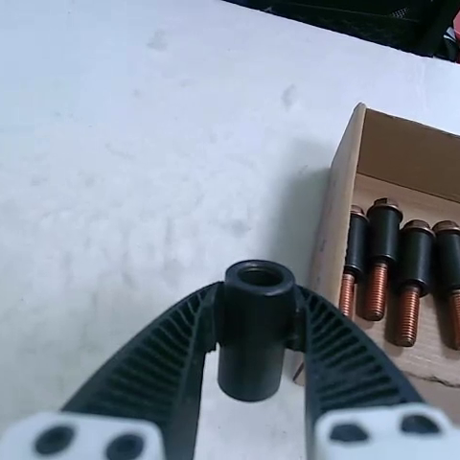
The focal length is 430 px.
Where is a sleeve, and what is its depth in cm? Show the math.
Pixel: (258, 331)
Endpoints: (257, 260), (257, 401)
Size in pixels = 401 − 260 = 141 px
Physical size ≈ 4.4 cm
Depth = focal length × physical size ÷ size in pixels = 430 × 4.4 ÷ 141 = 13.4 cm
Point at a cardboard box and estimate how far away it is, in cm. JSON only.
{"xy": [456, 168], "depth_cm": 26.9}
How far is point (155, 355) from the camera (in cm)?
9.9
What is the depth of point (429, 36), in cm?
64.6
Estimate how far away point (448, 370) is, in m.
0.21
